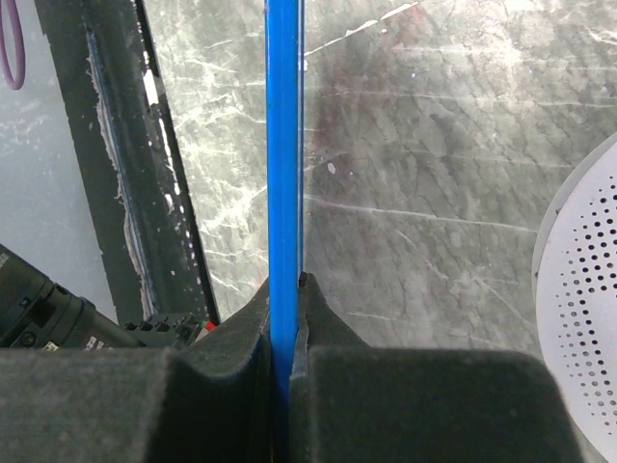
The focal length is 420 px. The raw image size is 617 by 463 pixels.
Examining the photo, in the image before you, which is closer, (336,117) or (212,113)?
(336,117)

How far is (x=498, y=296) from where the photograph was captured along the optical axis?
0.26 m

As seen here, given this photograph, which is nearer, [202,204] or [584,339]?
[584,339]

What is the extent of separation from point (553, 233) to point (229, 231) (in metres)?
0.24

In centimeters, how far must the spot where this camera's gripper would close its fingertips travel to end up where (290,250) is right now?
7.3

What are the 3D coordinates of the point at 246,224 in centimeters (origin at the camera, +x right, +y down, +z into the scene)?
(-5.0, -0.6, 33.9)

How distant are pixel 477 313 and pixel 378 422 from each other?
0.26 metres

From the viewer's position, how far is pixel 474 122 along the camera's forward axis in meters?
0.26

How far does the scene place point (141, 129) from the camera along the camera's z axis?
37.8 centimetres

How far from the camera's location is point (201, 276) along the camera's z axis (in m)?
0.37

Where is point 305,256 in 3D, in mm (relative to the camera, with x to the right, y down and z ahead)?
(-2, 19, 318)

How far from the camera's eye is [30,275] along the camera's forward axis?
176 mm

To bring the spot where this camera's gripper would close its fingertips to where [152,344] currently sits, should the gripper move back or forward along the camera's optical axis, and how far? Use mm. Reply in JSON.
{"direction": "forward", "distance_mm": 59}

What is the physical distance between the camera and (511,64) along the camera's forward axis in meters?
0.24

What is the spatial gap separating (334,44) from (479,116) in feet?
0.36

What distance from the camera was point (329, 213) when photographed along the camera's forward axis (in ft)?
1.00

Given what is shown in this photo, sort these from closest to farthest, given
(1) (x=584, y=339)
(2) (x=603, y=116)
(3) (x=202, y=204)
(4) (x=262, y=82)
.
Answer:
(1) (x=584, y=339)
(2) (x=603, y=116)
(4) (x=262, y=82)
(3) (x=202, y=204)

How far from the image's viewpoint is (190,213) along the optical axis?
36.5cm

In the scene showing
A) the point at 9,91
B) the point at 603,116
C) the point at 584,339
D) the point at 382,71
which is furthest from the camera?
the point at 9,91

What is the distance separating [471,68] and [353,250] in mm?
139

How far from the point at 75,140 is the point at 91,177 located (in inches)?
1.66

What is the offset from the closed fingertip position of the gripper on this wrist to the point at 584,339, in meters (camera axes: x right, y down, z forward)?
(0.129, 0.030, 0.035)

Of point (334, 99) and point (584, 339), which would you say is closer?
point (584, 339)

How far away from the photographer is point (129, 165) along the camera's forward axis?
0.39 metres

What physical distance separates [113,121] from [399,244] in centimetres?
28.9

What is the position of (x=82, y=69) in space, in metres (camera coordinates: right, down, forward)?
(-0.217, -0.155, 0.398)

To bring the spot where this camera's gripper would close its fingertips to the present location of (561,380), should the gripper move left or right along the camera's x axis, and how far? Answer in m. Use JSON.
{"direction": "right", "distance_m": 0.122}
